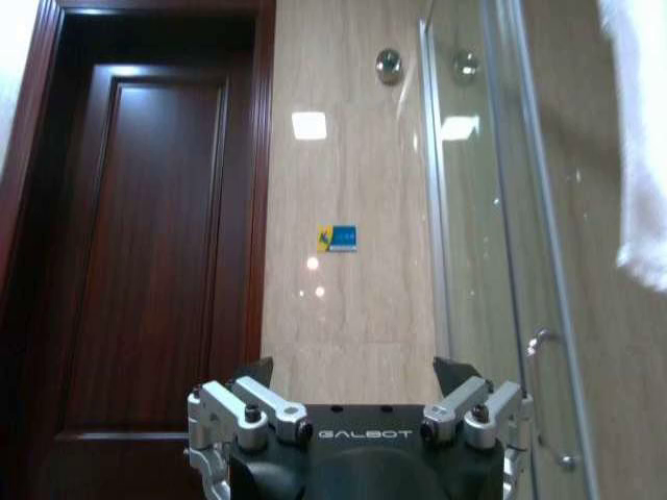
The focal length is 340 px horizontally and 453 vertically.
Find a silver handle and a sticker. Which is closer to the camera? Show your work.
Silver handle: pixel (545, 335), depth ≈ 50.6 cm
Sticker: pixel (335, 239), depth ≈ 95.0 cm
Compare the depths: 50.6 < 95.0
Answer: silver handle
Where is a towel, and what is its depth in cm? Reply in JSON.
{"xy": [636, 23], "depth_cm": 35.8}
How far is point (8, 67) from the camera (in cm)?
102.4
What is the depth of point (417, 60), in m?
1.07
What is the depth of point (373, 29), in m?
1.09
